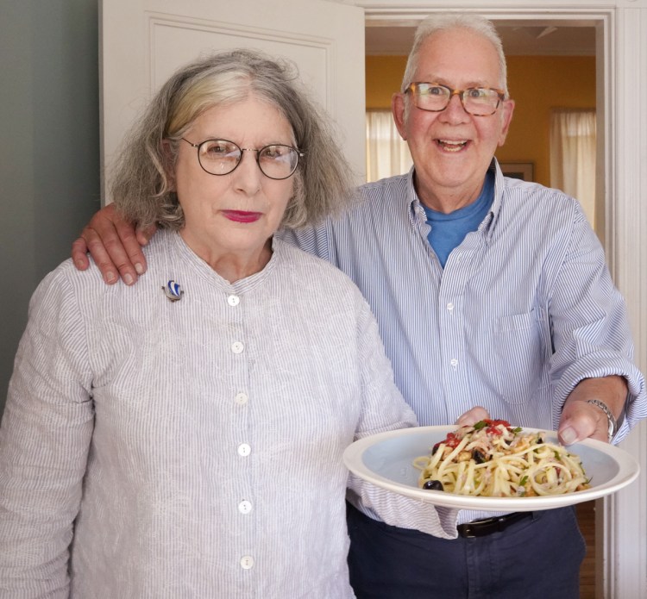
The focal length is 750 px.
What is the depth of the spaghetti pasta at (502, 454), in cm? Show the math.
Edges: (415, 460), (580, 460)
Real size ≈ 28.8 cm
Size in pixels = 580 − 415 = 165 px
Depth = focal length × real size ÷ size in pixels = 750 × 28.8 ÷ 165 = 130.9 cm
